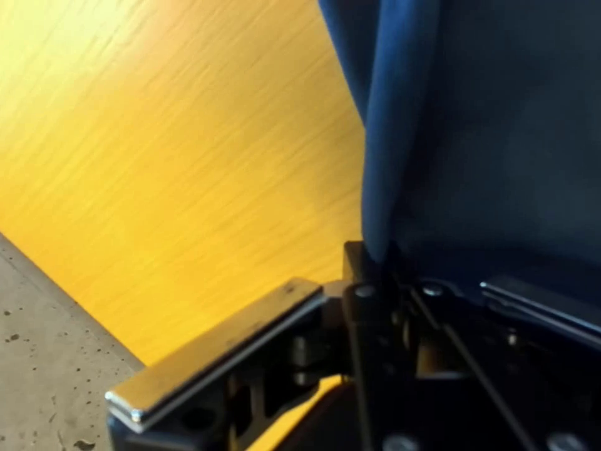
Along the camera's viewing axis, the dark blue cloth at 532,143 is 16.0 cm out.
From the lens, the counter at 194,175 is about 21.2 cm away.
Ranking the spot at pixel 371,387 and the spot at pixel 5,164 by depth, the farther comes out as the spot at pixel 5,164.
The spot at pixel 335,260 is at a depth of 21.5 cm.
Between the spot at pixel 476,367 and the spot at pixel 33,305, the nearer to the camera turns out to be the spot at pixel 476,367.
